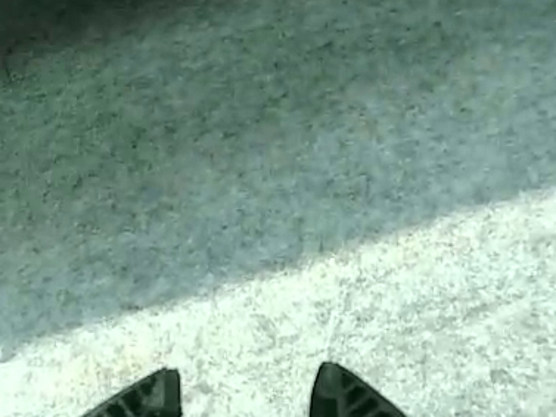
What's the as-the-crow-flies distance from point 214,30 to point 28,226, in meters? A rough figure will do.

About 0.12 m.

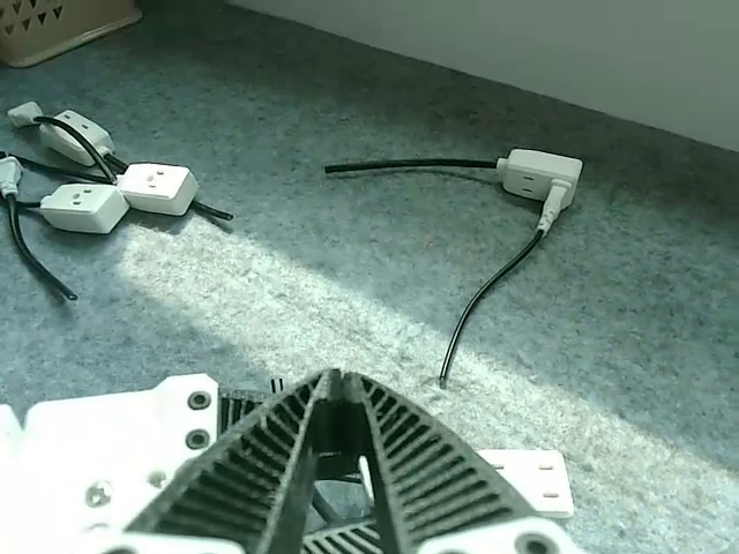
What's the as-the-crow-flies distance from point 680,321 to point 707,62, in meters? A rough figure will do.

About 0.21 m.

